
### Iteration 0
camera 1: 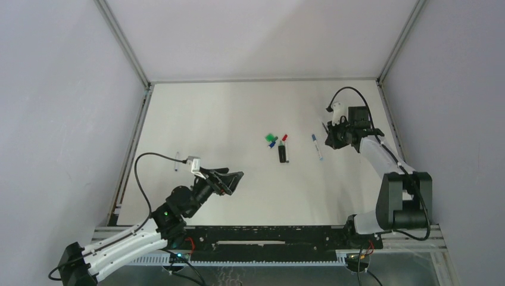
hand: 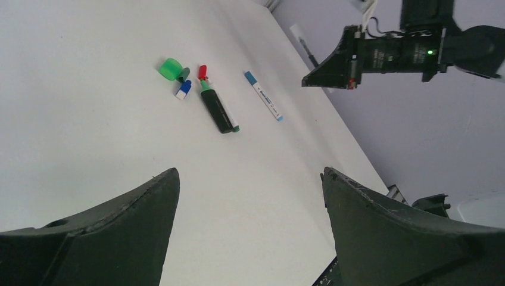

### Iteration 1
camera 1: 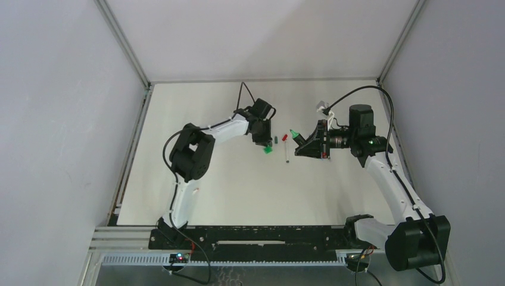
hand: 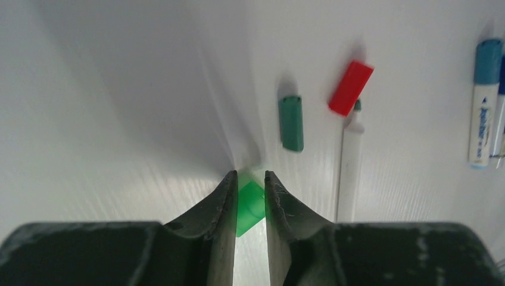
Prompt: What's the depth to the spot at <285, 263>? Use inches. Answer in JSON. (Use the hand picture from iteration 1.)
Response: {"result_in": 2}

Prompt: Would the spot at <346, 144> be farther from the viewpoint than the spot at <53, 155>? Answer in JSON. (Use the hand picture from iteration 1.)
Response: {"result": true}

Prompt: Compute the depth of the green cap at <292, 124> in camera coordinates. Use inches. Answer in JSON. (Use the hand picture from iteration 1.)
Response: {"result_in": 6}

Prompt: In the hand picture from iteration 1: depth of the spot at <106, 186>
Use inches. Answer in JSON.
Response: {"result_in": 5}

